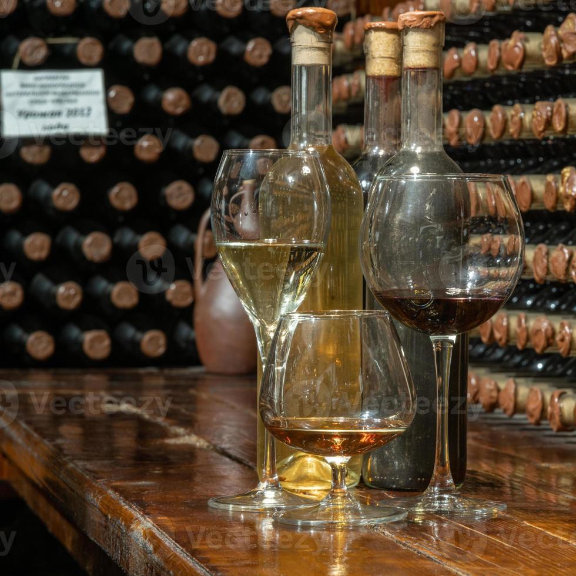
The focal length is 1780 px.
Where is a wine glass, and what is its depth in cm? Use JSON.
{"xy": [268, 261], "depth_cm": 106.3}
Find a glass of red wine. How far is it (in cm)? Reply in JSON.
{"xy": [441, 283], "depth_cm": 103.3}
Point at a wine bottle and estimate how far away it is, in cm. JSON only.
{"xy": [343, 208], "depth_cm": 111.6}
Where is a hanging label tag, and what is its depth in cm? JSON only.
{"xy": [53, 103], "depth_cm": 229.0}
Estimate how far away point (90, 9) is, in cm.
228.6
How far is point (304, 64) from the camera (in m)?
1.103
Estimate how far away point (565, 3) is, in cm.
148.1
